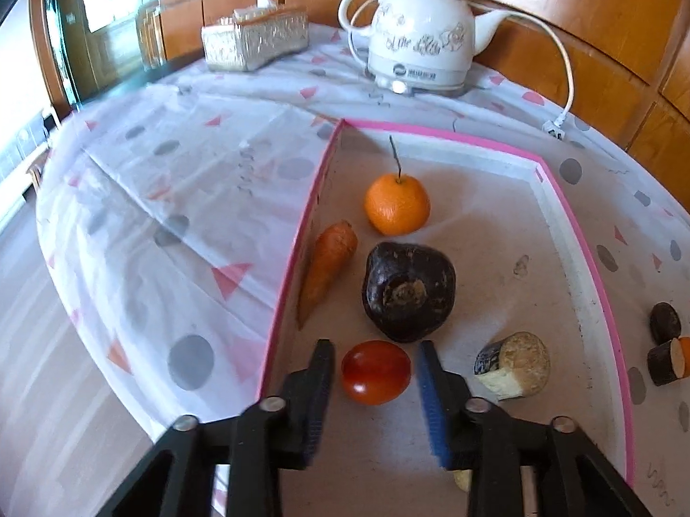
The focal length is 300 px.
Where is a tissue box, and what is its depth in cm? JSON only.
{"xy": [243, 42], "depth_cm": 32.2}
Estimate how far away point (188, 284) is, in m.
0.155
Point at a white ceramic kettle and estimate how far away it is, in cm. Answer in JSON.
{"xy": [425, 33], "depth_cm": 27.2}
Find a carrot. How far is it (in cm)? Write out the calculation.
Pixel: (336, 244)
Edges: (298, 302), (349, 224)
Apparent span = sqrt((349 - 298)**2 + (302 - 224)**2) = 93 px
True span ~ 5.2 cm
Distance = focal length * true span / apparent span = 300 * 5.2 / 93 = 16.8 cm
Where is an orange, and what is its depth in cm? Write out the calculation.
Pixel: (398, 207)
Edges: (368, 218), (425, 189)
Apparent span = sqrt((425 - 368)**2 + (218 - 189)**2) = 64 px
True span ~ 3.8 cm
Distance = focal length * true span / apparent span = 300 * 3.8 / 64 = 17.8 cm
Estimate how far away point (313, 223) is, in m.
0.171
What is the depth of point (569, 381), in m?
0.143
